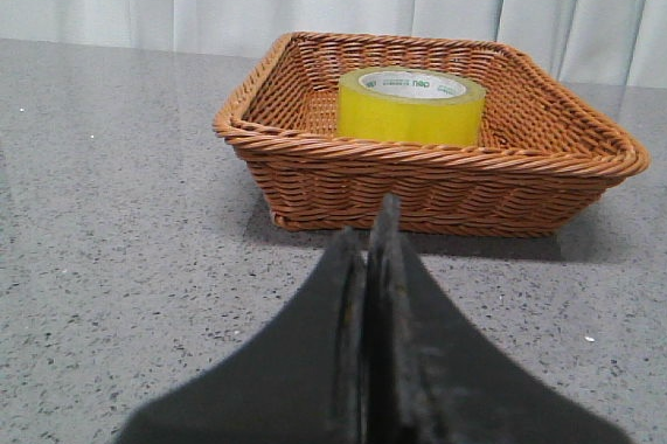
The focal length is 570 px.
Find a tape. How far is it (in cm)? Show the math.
Position in the image: (395, 104)
Opposite edges: (339, 100), (481, 109)
Size in pixels = √((481 - 339)² + (109 - 100)²) = 142 px
Physical size ≈ 10.3 cm
Depth = focal length · physical size / size in pixels = 570 · 10.3 / 142 = 41.3 cm
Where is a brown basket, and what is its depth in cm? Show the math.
Position in the image: (549, 154)
Opposite edges: (215, 128), (636, 141)
Size in pixels = √((636 - 215)² + (141 - 128)²) = 421 px
Physical size ≈ 23.9 cm
Depth = focal length · physical size / size in pixels = 570 · 23.9 / 421 = 32.4 cm
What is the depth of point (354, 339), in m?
0.091
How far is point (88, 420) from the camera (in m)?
0.203
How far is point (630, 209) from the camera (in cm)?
40.6
